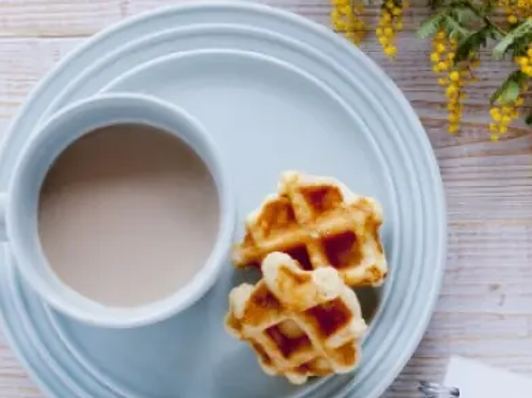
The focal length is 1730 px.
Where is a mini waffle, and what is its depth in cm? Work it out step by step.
Location: (317, 229)
Endpoints: (249, 215), (382, 244)
Size in the image = √((382 - 249)² + (244 - 215)²) = 136 px
True size ≈ 5.9 cm
Distance from the camera = focal length · true size / size in the image = 1730 · 5.9 / 136 = 75.1 cm
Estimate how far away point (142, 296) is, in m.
0.729
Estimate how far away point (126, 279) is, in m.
0.730
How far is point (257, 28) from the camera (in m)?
0.763
